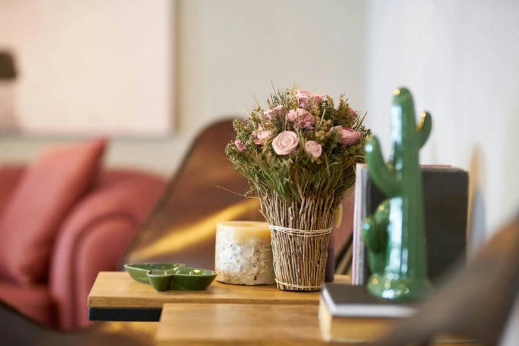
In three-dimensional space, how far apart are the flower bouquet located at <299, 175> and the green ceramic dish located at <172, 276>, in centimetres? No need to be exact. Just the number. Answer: 23
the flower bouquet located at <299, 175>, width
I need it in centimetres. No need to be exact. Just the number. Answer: 17
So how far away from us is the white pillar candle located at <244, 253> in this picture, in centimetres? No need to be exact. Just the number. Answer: 133
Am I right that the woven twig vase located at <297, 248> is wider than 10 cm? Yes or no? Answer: No
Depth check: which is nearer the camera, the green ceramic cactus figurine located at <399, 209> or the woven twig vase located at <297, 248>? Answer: green ceramic cactus figurine
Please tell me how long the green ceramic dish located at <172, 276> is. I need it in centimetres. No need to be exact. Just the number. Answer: 12
